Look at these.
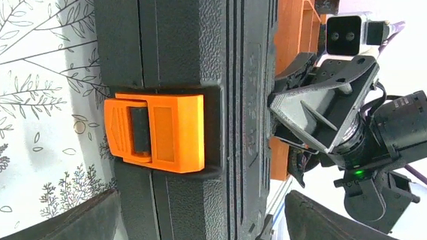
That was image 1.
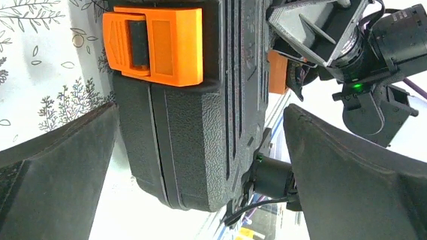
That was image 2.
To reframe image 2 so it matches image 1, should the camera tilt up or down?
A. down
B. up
B

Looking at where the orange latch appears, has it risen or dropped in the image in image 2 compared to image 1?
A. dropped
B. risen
B

